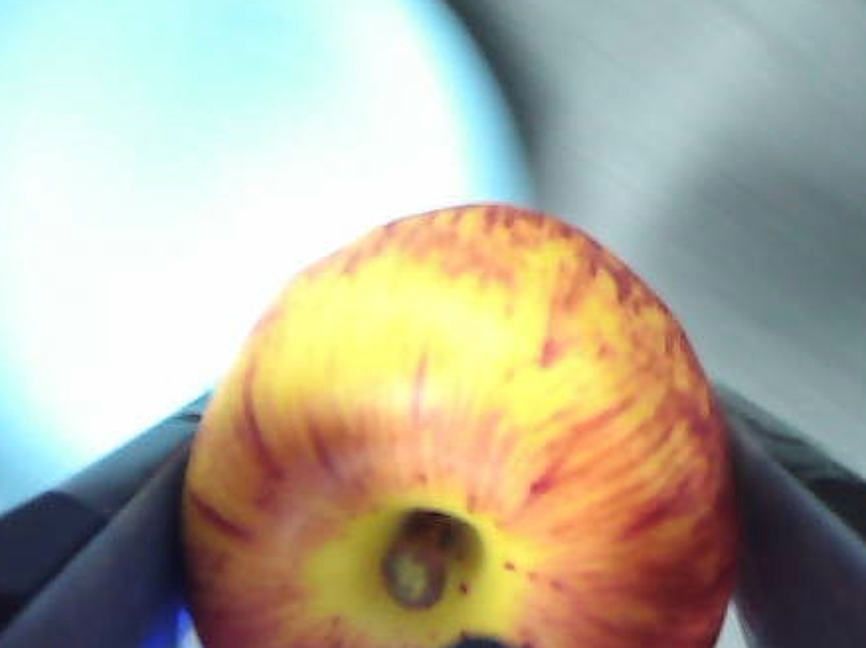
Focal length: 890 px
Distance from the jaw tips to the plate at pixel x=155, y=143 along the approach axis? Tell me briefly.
143 mm ahead.
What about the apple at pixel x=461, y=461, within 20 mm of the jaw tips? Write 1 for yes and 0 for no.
0
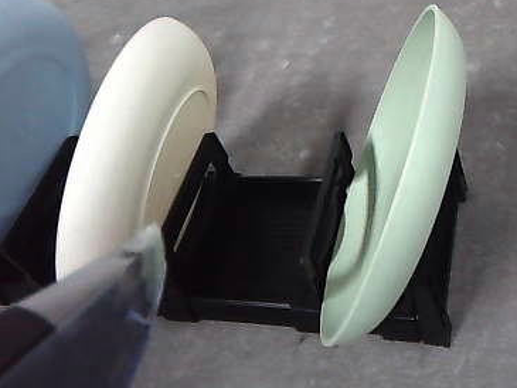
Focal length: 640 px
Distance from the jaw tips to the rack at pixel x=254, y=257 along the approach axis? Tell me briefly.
287 mm ahead.
